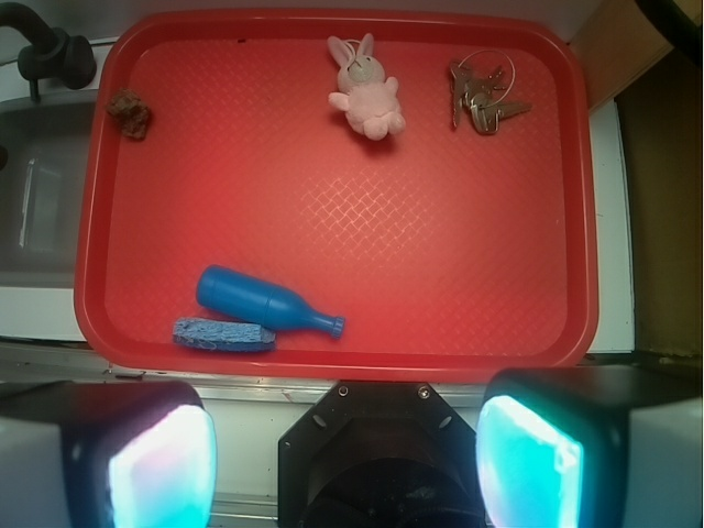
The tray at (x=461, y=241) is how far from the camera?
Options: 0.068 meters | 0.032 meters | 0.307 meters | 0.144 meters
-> 0.307 meters
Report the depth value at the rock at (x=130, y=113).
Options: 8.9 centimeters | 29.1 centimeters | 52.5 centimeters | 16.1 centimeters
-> 29.1 centimeters
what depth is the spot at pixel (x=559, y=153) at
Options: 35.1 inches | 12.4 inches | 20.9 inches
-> 12.4 inches
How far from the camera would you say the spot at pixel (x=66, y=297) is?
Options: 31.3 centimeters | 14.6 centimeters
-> 31.3 centimeters
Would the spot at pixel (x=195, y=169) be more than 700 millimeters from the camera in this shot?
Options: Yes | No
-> No
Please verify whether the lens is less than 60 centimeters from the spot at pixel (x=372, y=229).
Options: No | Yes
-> Yes
